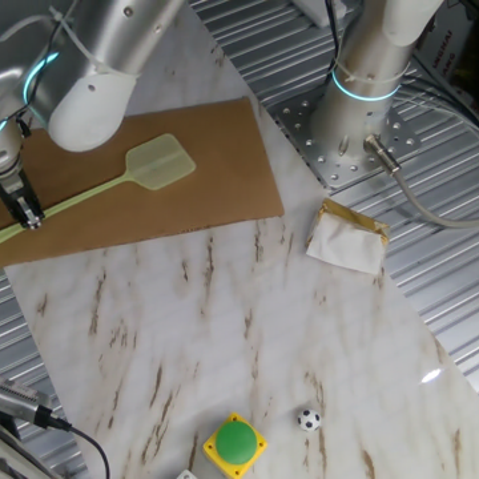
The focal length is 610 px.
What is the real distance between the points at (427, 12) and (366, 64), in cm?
12.3
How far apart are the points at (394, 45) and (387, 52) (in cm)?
1.6
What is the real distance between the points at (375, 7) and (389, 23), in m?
0.031
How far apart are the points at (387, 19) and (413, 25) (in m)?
0.053
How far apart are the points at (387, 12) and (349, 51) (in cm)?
12.4
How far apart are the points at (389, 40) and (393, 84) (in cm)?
12.3
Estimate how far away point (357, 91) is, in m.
1.075
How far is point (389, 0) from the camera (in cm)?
88.9
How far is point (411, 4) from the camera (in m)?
0.891
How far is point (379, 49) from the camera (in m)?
0.985
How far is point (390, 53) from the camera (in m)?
0.992
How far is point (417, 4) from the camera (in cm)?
89.7
